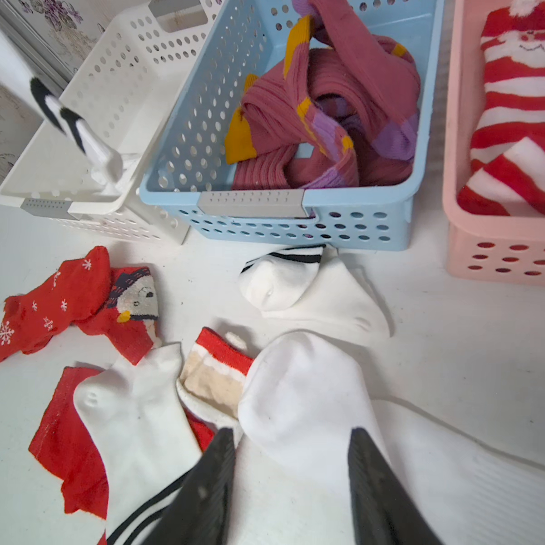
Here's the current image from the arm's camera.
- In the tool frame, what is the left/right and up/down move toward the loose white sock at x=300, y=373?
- 0.01m to the right and 0.07m down
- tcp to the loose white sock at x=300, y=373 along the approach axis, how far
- Around 0.10m
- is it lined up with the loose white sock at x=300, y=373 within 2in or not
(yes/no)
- No
